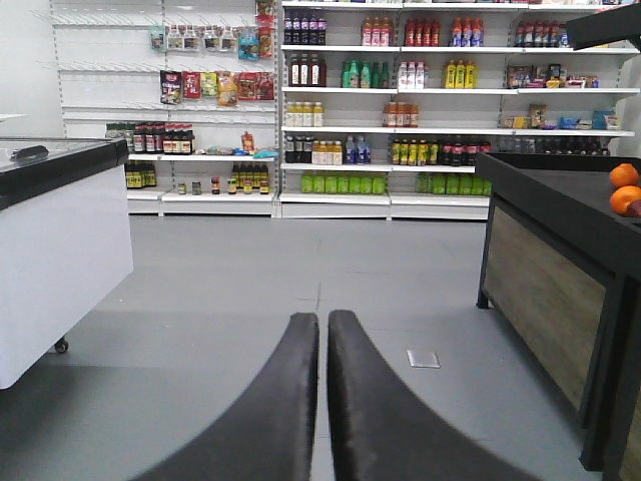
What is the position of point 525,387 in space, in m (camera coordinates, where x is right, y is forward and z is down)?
(0.749, 1.794, 0.588)

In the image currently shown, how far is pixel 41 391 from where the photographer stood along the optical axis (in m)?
1.734

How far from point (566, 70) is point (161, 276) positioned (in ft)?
11.123

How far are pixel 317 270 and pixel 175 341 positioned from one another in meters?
1.030

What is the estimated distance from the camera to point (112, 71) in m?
4.070

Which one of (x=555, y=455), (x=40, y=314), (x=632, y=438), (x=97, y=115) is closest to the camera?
(x=632, y=438)

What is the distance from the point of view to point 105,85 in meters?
4.105

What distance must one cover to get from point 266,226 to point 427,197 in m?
1.336

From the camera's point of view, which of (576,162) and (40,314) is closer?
(40,314)

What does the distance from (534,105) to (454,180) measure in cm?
85.6

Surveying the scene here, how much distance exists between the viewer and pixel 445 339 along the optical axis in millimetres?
2114

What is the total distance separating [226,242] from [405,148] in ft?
5.254

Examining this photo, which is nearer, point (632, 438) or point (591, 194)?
point (632, 438)

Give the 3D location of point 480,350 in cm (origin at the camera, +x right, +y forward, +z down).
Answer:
(66.8, 203.6, 51.7)

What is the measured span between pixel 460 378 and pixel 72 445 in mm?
1299

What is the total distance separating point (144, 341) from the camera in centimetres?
207.3

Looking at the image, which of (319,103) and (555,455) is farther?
(319,103)

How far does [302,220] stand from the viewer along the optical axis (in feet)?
12.790

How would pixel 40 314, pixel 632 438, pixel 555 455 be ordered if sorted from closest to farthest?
1. pixel 632 438
2. pixel 40 314
3. pixel 555 455

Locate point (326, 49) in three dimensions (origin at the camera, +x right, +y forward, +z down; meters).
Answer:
(0.068, 3.736, -1.312)

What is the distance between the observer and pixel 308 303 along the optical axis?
2.448 meters

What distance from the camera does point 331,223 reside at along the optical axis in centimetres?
384.8

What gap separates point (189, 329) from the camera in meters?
2.172
